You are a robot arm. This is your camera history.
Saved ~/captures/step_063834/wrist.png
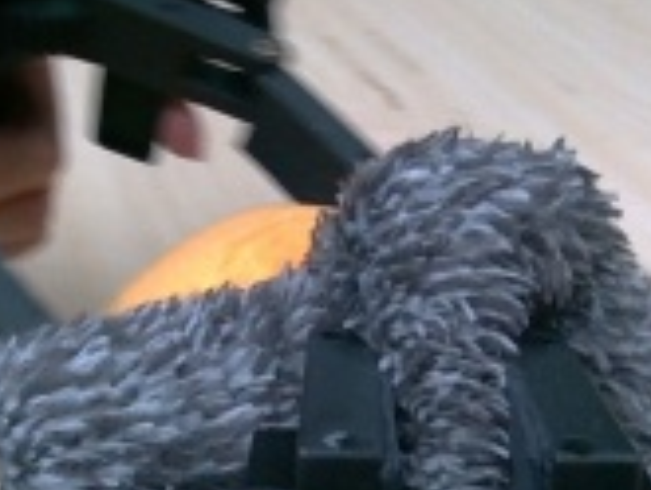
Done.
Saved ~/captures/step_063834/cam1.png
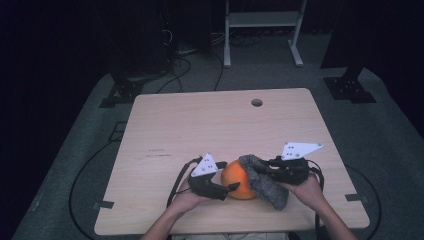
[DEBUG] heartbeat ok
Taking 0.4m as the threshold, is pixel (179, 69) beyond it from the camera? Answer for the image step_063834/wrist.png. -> No.
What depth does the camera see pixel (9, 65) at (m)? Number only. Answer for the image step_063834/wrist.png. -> 0.219
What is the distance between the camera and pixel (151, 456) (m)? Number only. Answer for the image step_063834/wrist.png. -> 0.085
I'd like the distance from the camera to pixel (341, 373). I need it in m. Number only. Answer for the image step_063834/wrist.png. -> 0.083
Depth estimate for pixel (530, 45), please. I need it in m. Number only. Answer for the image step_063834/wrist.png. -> 0.464
